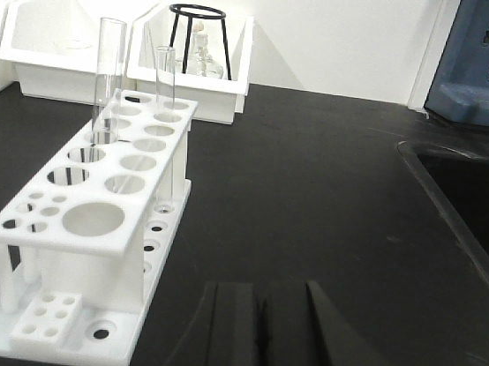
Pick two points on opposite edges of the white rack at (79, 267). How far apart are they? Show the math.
Real span ≈ 16.6 cm
Edges: (66, 364), (100, 113)
Span in pixels = √((100 − 66)² + (364 − 113)²) = 253 px
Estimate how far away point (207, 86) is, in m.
0.57
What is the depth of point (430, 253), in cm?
42.4
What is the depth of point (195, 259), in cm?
36.5
